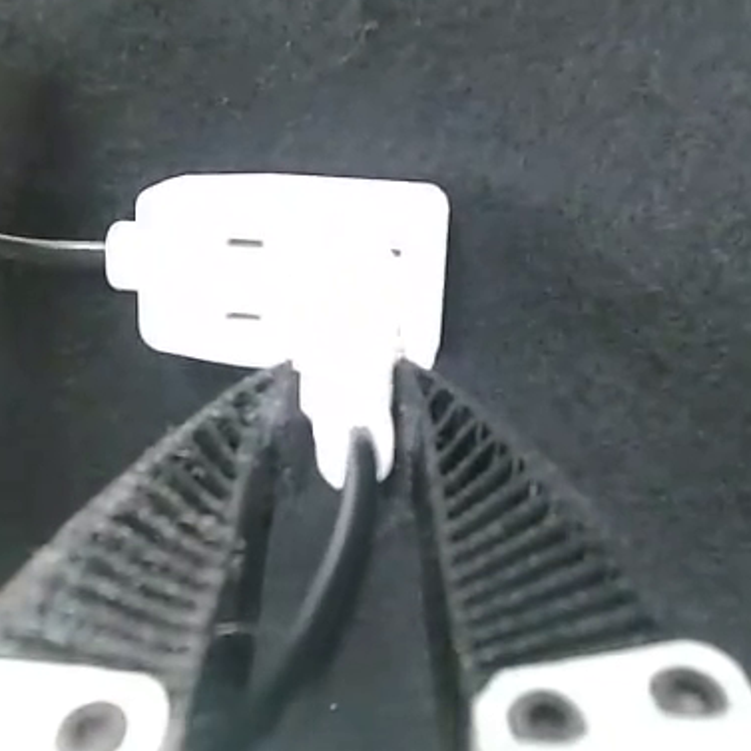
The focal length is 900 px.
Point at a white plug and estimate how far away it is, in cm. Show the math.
Position in the image: (255, 269)
Edges: (139, 320), (440, 337)
Span in pixels = √((440 - 139)² + (337 - 320)²) = 301 px
Physical span ≈ 5.2 cm
Depth = focal length × physical span / span in pixels = 900 × 5.2 / 301 = 15.5 cm
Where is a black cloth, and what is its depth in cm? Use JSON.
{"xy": [708, 60], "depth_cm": 13.7}
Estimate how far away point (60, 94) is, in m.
0.153
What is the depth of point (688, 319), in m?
0.145
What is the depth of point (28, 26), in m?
0.152
